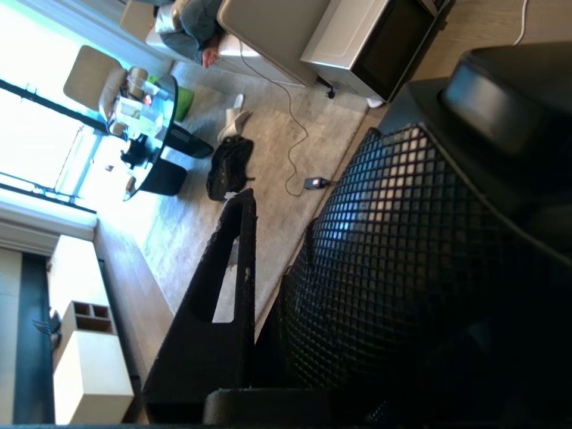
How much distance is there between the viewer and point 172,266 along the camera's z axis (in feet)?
8.881

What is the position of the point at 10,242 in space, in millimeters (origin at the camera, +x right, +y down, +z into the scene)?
(-2962, 297, 3910)

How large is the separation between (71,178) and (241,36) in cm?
412.9

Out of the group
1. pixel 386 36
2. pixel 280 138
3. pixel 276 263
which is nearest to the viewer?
pixel 386 36

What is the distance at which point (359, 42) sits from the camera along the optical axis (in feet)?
4.889

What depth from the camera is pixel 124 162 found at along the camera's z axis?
268.8 centimetres

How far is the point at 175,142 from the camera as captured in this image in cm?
274.3

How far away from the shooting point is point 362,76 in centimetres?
152.9

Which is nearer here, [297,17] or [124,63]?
[297,17]

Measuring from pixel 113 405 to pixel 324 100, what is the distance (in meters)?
2.204

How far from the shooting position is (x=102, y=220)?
4237mm

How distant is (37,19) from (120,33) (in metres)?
0.782

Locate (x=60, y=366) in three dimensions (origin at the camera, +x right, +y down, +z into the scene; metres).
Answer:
(-1.564, 1.056, 2.533)

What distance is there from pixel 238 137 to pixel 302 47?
884mm

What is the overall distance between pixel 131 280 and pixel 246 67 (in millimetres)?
2036

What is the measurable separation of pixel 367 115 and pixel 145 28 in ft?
9.022

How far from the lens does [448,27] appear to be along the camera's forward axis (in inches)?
61.67

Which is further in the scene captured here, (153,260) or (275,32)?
(153,260)

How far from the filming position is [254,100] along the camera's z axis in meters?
2.555

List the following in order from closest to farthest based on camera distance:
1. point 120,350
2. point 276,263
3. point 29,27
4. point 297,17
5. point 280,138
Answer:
point 297,17 → point 276,263 → point 280,138 → point 120,350 → point 29,27

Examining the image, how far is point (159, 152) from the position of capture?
7.843 feet

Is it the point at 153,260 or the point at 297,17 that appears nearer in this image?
the point at 297,17

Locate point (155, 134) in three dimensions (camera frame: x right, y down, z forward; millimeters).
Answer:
(-865, -532, 2491)
